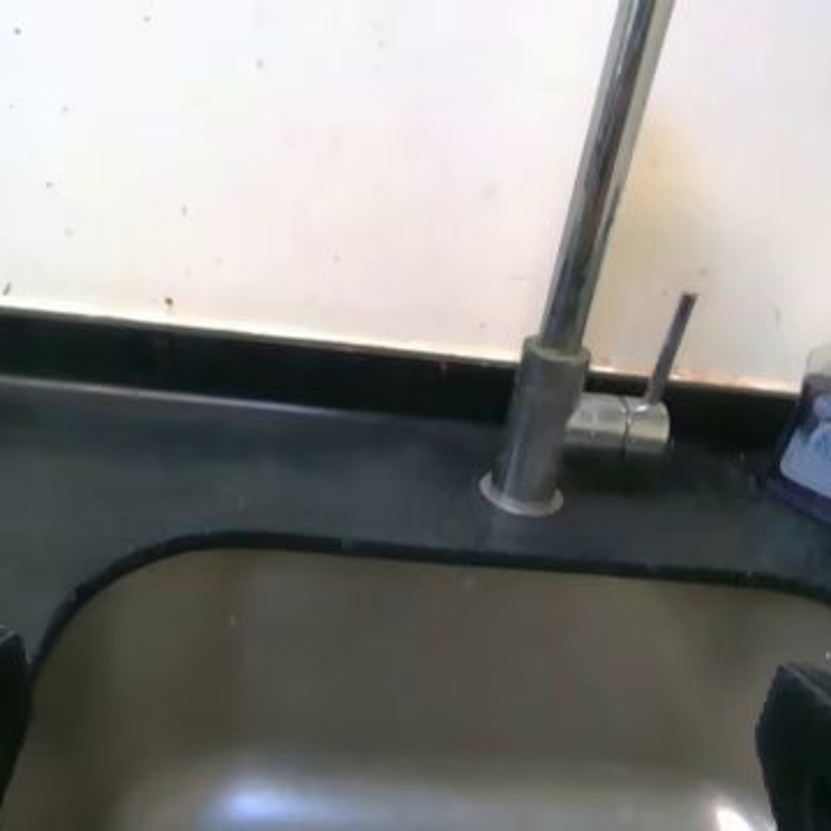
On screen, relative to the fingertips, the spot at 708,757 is lower.
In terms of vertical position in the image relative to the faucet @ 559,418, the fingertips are further down.
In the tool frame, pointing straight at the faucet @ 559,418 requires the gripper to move down.
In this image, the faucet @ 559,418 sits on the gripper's right.
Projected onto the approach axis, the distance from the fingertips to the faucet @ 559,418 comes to 30.5 cm.
